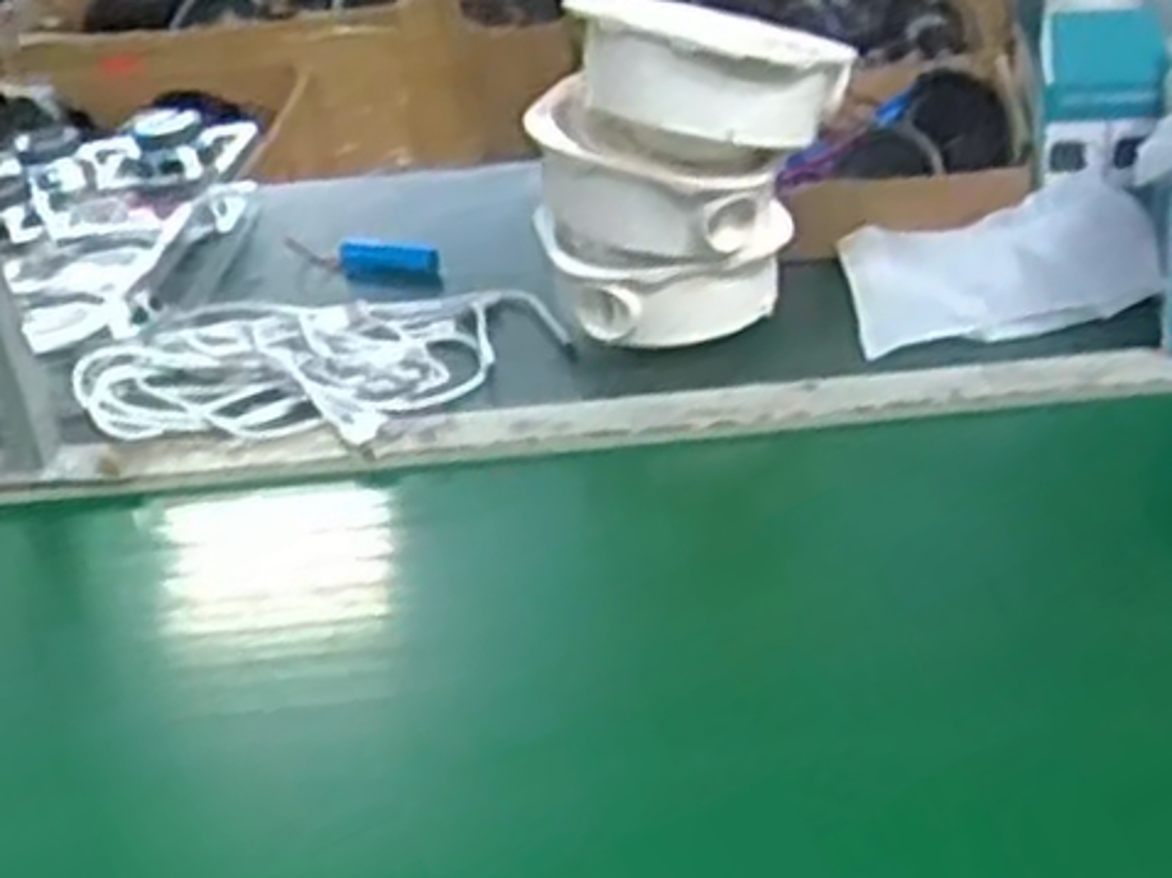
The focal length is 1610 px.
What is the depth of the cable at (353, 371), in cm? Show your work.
Endpoints: (70, 378), (573, 352)
Actual size ≈ 28.9 cm
Size in the image = √((573 − 70)² + (378 − 352)²) = 504 px
Distance from the camera = focal length × actual size ÷ size in the image = 1610 × 28.9 ÷ 504 = 92.3 cm
